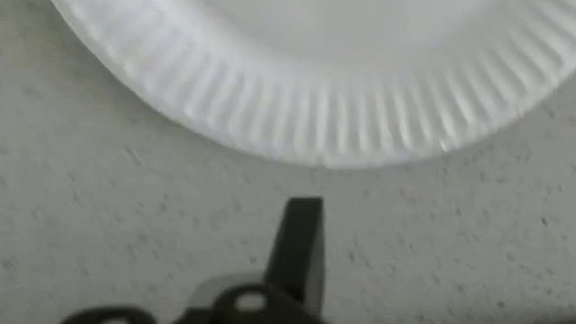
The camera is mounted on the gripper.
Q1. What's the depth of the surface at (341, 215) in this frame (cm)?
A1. 35.8

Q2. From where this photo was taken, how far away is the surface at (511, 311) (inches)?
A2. 15.0

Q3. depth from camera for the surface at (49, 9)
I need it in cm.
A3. 31.3

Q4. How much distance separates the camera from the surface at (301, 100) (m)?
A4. 0.312

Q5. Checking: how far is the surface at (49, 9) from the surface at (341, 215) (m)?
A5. 0.153

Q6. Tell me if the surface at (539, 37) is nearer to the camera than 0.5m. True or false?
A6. true

